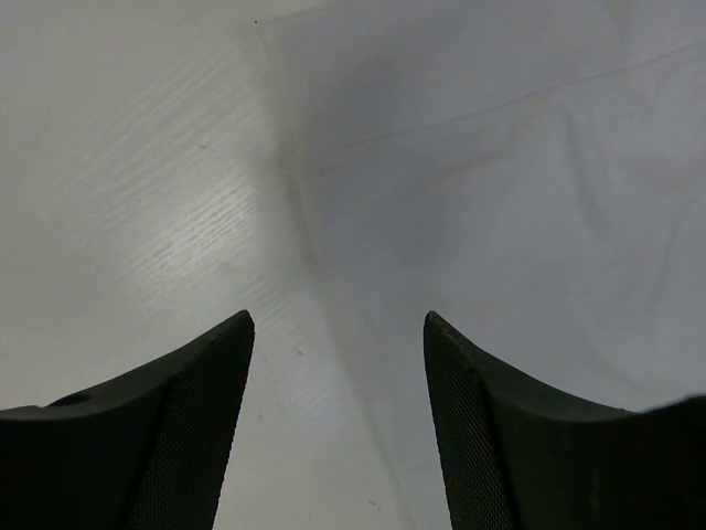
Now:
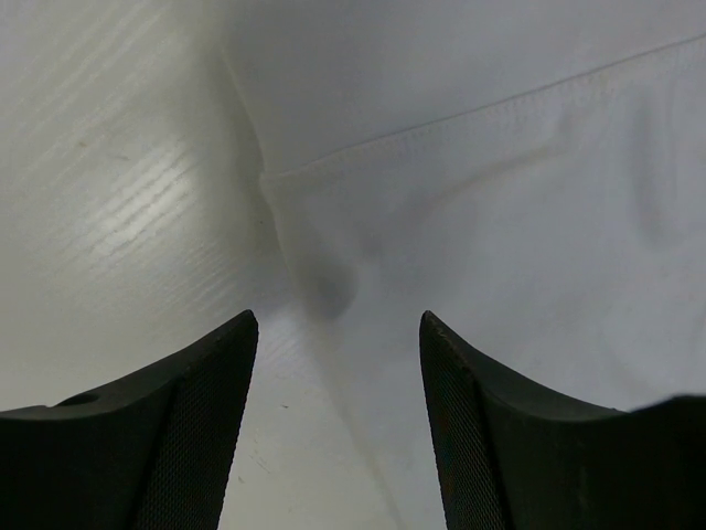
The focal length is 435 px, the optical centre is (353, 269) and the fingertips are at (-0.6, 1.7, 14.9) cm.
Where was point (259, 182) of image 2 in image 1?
[291, 164]
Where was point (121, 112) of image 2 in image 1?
[205, 115]
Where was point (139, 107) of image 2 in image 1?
[217, 112]
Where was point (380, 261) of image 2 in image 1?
[378, 235]
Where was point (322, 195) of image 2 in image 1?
[336, 178]
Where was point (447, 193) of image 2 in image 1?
[426, 183]
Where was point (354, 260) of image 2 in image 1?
[359, 233]
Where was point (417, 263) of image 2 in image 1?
[406, 240]
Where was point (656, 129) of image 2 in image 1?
[582, 141]
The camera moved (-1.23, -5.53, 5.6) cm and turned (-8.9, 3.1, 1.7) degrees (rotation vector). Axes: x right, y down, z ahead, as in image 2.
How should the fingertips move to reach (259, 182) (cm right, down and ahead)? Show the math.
In image 1: (291, 164)
Lens distortion: small
Corrected for the turn = (291, 164) rotated by (8.9, -3.1, -1.7) degrees = (259, 90)
Parallax in y = 90 - 182 = -92 px
Pixels from centre = 90 - 269 = -179 px
Depth = (focal length * move down - pixels from centre * move ahead) / parallax = (435 * (-5.53) - (-179) * 5.6) / (-92) = (-2405.55 - (-1002.4)) / (-92) = -1403.15 / (-92) = 15.3 cm
Right of the camera = (x - centre x) * depth / focal length = (259 - 353) * 15.3 / 435 = -3.3 cm
Down from the camera = (y - centre y) * depth / focal length = (182 - 269) * 15.3 / 435 = -3.1 cm
From the fingertips = (right, down, depth) - fingertips = (-3.3, -3.1, 15.3) - (-0.6, 1.7, 14.9) = (-2.7, -4.8, 0.4) cm
Between the fingers? no
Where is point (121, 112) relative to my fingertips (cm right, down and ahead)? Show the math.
In image 1: (205, 115)
Lens distortion: small
Corrected for the turn = (205, 115) rotated by (8.9, -3.1, -1.7) degrees = (160, 35)
Parallax in y = 35 - 112 = -77 px
Pixels from centre = 35 - 269 = -234 px
Depth = (focal length * move down - pixels from centre * move ahead) / parallax = (435 * (-5.53) - (-234) * 5.6) / (-77) = (-2405.55 - (-1310.4)) / (-77) = -1095.15 / (-77) = 14.2 cm
Right of the camera = (x - centre x) * depth / focal length = (121 - 353) * 14.2 / 435 = -7.6 cm
Down from the camera = (y - centre y) * depth / focal length = (112 - 269) * 14.2 / 435 = -5.1 cm
From the fingertips = (right, down, depth) - fingertips = (-7.6, -5.1, 14.2) - (-0.6, 1.7, 14.9) = (-7.0, -6.8, -0.7) cm
Between the fingers? no
